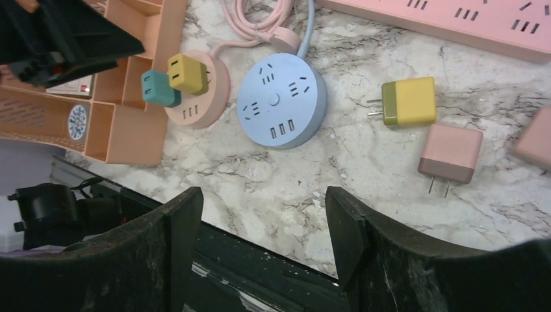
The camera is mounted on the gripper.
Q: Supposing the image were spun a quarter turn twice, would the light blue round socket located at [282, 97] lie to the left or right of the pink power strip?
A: right
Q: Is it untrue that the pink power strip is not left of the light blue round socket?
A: no
